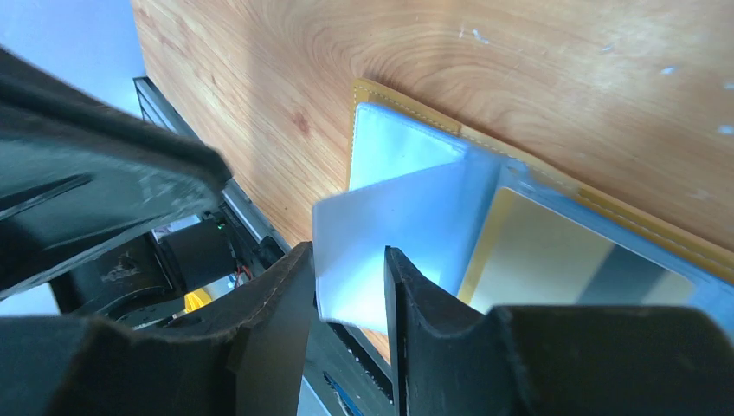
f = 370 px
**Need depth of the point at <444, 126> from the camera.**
Around 14.0 cm

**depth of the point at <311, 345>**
Around 33.5 cm

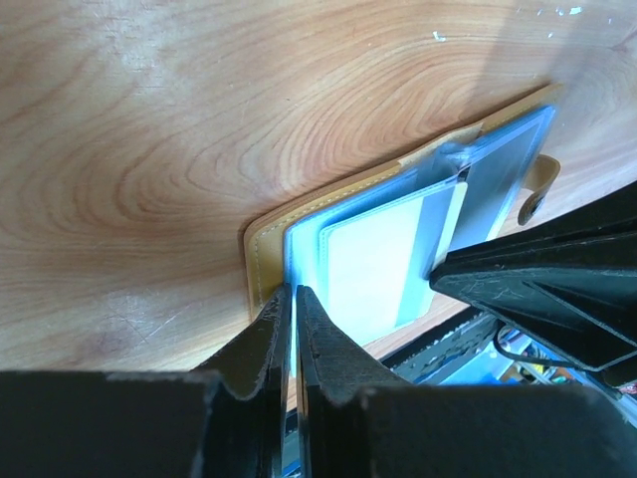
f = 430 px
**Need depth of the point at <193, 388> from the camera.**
Around 3.2 cm

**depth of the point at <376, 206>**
Around 14.7 cm

